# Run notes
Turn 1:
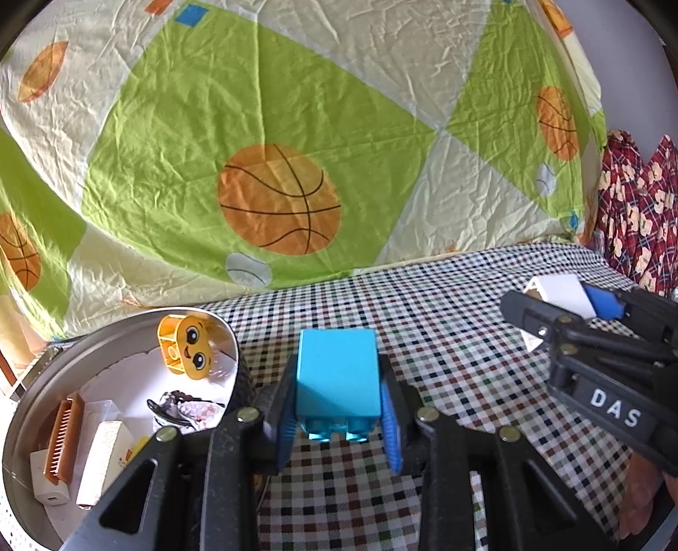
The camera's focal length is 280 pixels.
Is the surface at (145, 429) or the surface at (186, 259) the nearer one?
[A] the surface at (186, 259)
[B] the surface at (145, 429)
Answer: B
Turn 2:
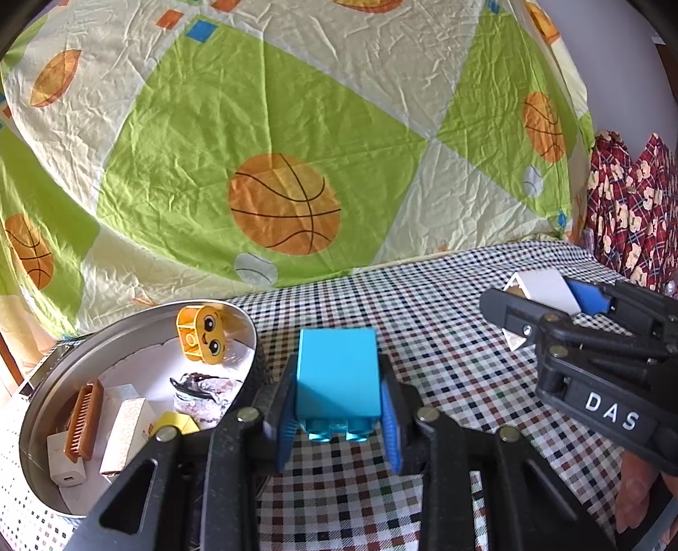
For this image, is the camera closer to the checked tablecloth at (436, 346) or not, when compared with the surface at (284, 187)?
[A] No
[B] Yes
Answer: B
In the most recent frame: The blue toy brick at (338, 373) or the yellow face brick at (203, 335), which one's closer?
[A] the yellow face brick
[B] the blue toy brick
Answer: B
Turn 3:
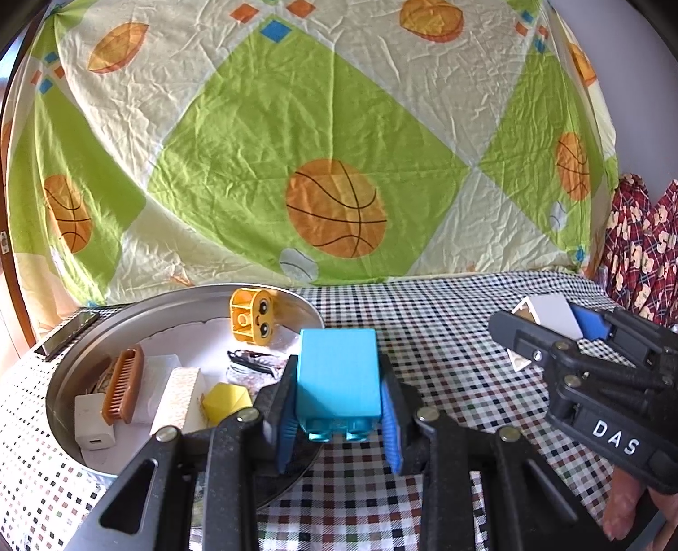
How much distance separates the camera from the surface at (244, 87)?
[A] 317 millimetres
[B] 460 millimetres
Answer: A
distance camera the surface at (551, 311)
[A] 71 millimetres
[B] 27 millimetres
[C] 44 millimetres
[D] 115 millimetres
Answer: D
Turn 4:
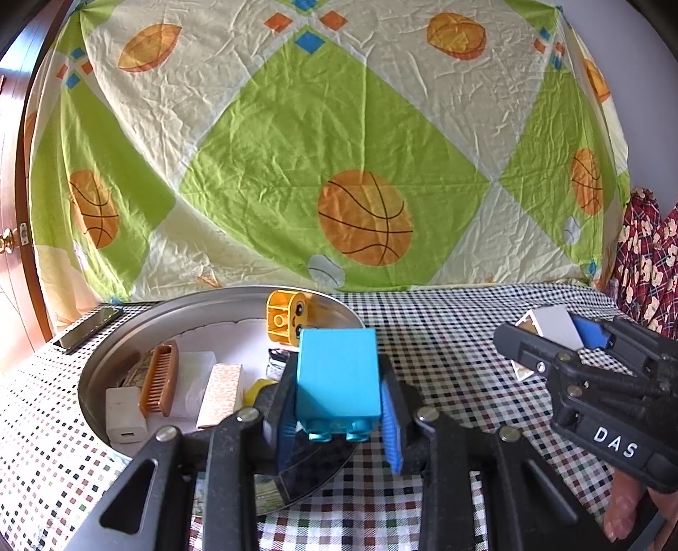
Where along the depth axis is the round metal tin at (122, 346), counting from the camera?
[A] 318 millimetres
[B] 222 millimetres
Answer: B
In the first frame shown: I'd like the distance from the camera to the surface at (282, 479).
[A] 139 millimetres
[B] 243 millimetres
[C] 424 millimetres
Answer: A
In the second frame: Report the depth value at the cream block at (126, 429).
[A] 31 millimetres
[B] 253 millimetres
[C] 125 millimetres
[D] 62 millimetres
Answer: C
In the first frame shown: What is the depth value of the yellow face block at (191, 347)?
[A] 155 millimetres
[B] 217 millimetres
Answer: B
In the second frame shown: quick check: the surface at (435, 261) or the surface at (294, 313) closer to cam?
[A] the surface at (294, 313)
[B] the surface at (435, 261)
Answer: A
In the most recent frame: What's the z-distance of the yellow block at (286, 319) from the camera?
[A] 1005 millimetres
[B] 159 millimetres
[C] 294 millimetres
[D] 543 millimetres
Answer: C
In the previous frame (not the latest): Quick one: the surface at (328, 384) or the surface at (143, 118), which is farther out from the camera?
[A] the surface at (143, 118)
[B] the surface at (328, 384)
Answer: A
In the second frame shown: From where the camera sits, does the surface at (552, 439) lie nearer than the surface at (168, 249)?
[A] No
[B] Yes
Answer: B
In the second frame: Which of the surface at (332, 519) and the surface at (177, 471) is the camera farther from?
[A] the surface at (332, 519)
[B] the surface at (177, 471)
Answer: A
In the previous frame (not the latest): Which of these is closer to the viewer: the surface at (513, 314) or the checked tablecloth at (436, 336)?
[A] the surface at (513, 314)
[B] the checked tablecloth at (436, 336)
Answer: A
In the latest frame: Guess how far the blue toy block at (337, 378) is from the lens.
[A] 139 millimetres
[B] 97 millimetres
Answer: B
